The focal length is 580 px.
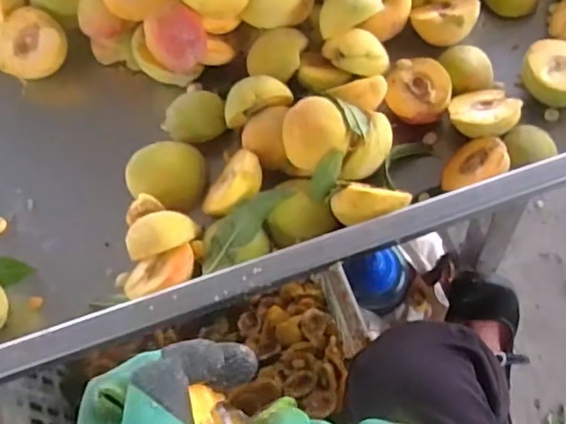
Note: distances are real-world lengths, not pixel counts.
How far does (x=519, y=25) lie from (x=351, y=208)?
31.6 centimetres

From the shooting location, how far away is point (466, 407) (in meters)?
0.38

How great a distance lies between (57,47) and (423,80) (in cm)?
34.6

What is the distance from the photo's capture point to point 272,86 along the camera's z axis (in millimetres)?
513

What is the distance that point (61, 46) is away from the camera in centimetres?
60.0

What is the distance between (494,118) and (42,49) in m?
0.42

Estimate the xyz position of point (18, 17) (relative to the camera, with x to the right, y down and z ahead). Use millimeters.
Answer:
(-237, -179, 597)

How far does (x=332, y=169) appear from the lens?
46.1cm

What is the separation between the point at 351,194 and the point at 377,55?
0.16 meters

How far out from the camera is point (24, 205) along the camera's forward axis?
0.55 m

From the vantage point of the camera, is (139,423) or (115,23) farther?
(115,23)

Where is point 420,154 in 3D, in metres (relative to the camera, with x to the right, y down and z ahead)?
(0.128, -0.053, 0.521)

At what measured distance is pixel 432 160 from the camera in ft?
1.69

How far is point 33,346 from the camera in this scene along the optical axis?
1.411 ft

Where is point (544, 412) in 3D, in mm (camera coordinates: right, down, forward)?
(369, 285, 760)

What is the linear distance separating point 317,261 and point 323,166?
0.08 metres

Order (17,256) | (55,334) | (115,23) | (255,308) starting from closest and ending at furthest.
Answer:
1. (55,334)
2. (17,256)
3. (115,23)
4. (255,308)

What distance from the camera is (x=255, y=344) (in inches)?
28.22

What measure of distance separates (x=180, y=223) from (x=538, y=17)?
0.42 m

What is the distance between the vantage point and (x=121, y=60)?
0.60 m

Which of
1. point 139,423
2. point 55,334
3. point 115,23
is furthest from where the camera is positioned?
point 115,23

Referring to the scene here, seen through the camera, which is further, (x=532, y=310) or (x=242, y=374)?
(x=532, y=310)

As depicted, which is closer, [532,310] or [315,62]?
[315,62]
